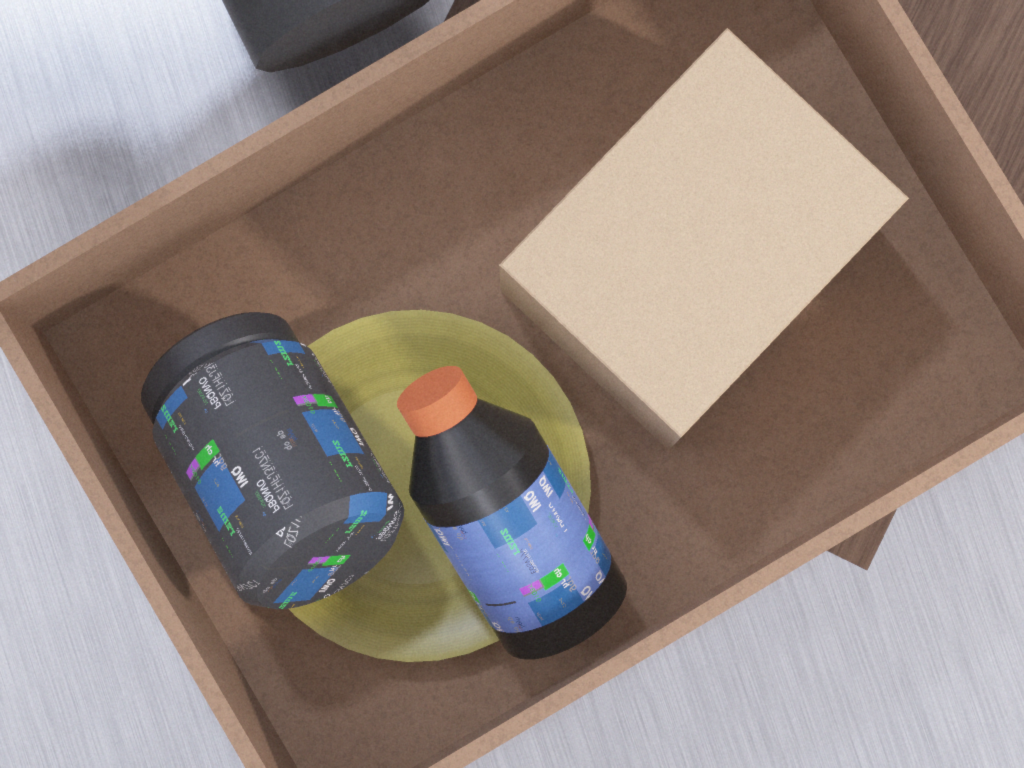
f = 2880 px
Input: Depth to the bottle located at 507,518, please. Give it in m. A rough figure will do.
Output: 1.16
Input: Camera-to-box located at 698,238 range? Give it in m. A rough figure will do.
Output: 1.17
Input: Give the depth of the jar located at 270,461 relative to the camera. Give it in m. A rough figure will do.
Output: 1.15
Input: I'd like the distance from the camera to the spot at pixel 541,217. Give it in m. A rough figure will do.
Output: 1.27
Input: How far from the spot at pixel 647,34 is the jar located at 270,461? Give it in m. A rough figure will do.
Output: 0.27
